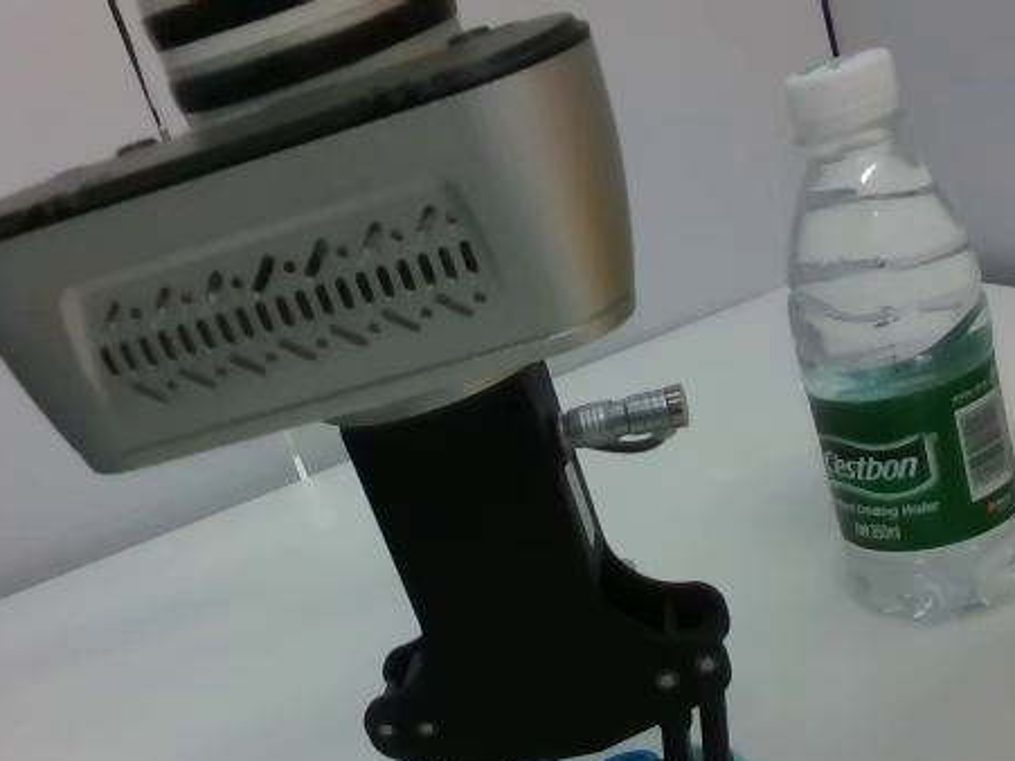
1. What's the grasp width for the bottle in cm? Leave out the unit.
5.9
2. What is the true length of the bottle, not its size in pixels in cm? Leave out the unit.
17.7
